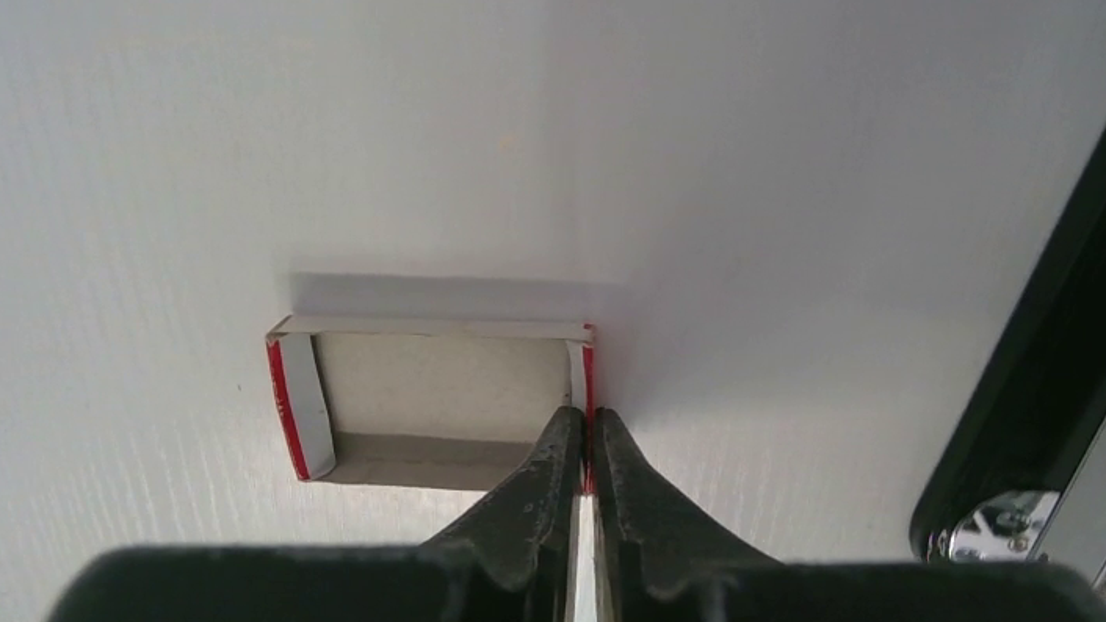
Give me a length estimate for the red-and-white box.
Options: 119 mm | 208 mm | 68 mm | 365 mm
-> 68 mm
